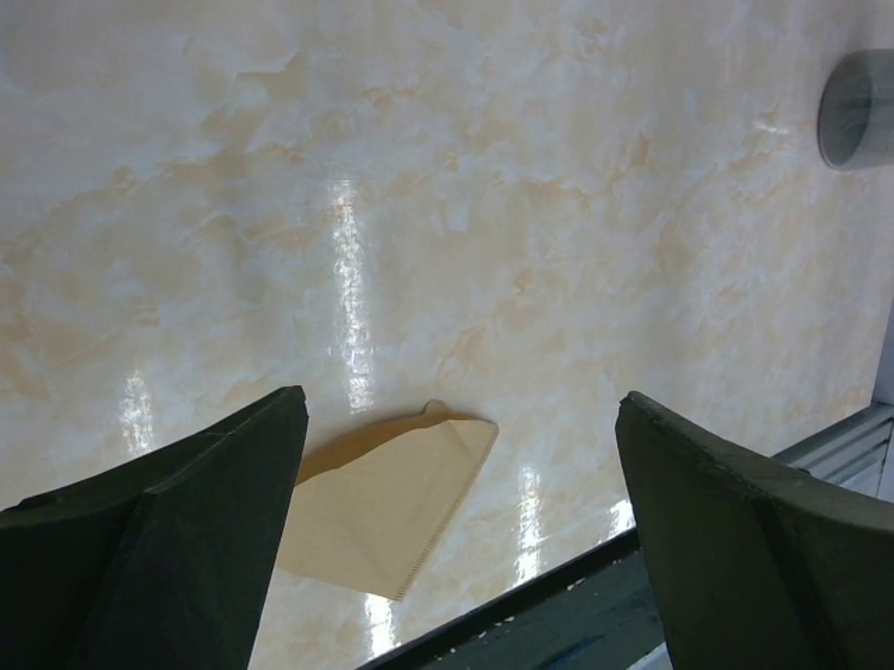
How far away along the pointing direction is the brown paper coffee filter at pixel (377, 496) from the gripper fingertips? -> 0.032 m forward.
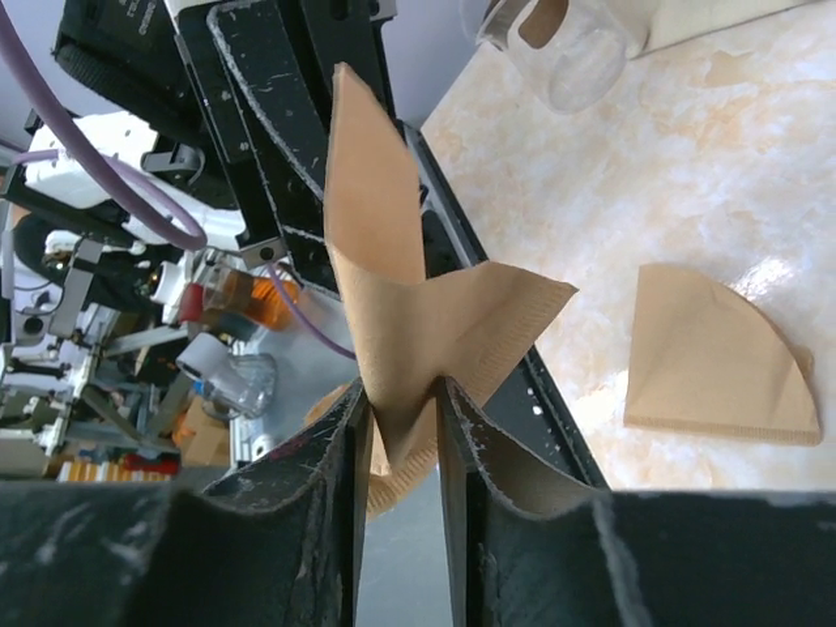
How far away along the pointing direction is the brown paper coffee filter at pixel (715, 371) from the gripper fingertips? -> 0.097 m forward.
